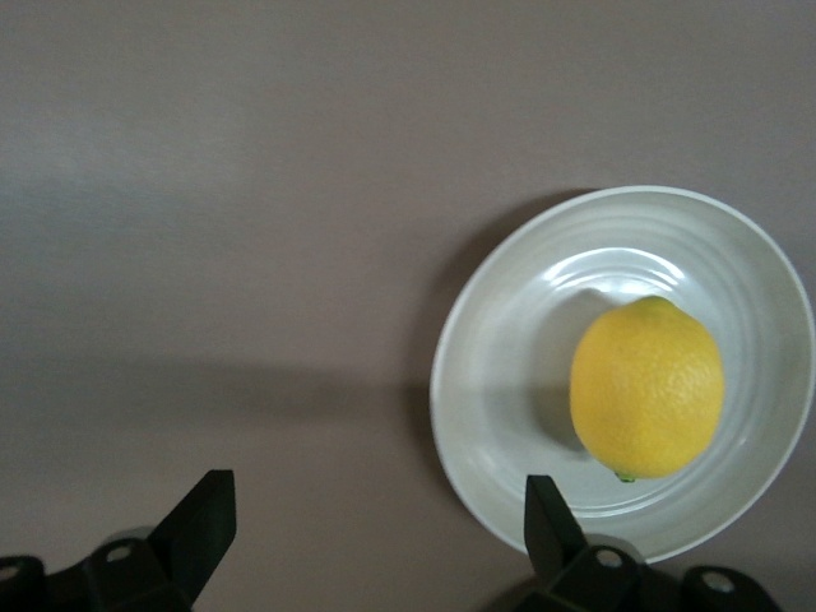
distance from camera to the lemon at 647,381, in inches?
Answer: 7.2 inches
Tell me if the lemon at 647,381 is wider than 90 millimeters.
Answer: no
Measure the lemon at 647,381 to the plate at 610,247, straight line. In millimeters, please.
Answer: 87 millimeters
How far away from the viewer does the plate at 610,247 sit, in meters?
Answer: 0.247 meters
